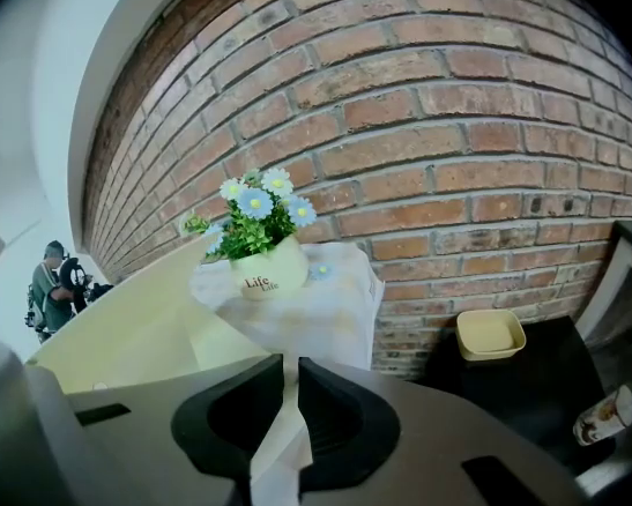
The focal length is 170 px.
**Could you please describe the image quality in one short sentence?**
The image is somewhat soft, with strong wide-angle distortion that makes the wall look curved.

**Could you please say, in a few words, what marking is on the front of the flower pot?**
Dark lettering that includes "Life"

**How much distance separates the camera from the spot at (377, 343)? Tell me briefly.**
Depth: 19.8 inches.

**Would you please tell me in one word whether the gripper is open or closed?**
Open

